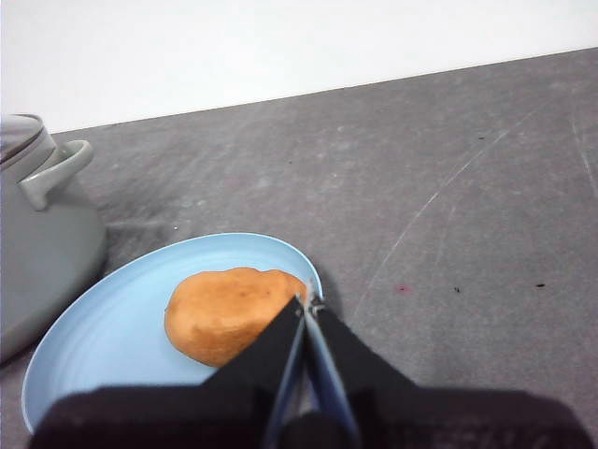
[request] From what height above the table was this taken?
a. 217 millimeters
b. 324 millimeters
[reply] a
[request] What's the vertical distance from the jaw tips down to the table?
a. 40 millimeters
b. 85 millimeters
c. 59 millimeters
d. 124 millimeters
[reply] d
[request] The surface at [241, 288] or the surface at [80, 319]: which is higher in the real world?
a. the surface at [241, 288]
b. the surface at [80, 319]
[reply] a
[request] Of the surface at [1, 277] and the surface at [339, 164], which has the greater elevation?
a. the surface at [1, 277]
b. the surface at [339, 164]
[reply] a
